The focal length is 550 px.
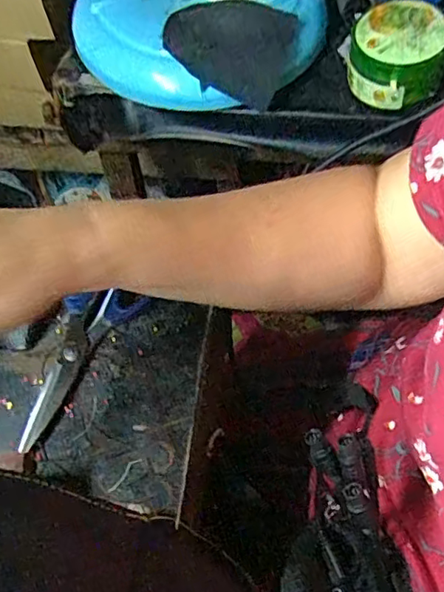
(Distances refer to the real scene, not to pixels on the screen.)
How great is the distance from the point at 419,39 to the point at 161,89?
27.6cm

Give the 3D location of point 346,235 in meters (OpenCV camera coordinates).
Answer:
(0.076, -0.030, 0.345)

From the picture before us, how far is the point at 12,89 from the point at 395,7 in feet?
1.839

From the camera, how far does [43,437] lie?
349mm

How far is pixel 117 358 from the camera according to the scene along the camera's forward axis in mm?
381

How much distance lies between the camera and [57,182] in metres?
1.142

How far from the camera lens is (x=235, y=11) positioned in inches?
26.79

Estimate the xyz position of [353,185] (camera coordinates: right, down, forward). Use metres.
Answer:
(0.081, -0.061, 0.354)

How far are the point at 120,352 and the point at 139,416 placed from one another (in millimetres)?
52

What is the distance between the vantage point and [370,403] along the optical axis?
0.406 m

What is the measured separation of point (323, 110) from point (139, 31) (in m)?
0.220

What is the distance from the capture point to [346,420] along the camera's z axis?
1.347 ft

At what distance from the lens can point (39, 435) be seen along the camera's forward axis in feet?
1.145

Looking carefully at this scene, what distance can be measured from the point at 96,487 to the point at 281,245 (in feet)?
0.608

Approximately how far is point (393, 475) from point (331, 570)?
85 millimetres

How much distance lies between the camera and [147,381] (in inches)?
14.49

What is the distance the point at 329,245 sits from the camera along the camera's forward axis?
0.341 metres

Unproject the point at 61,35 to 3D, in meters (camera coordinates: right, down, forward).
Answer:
(-0.214, -0.331, 0.845)
